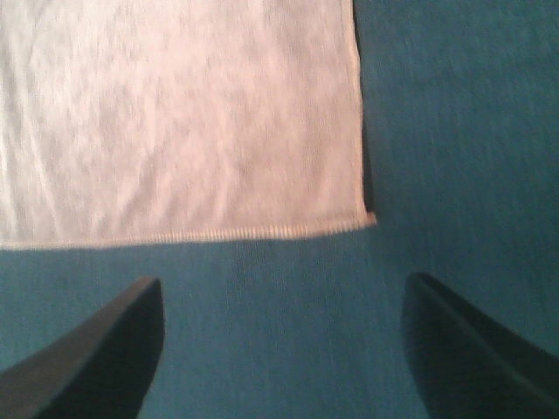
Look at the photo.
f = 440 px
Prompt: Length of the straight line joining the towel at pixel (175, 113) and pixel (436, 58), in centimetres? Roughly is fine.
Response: 15

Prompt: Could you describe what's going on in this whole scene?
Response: A pale pinkish-beige cloth with a stitched edge lies over a dark blue-green surface, filling much of the upper left. One of its corners points toward the right side of the view. Two blurry dark gripper fingers reach in from the bottom left and bottom right.

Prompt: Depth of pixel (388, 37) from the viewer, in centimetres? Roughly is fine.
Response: 21

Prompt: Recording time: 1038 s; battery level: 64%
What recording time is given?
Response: 1038 s

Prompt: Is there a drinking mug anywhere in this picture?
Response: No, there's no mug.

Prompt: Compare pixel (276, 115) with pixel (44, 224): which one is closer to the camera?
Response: pixel (276, 115)

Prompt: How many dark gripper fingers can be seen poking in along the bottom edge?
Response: Two

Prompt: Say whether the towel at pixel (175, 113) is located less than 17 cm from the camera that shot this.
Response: No

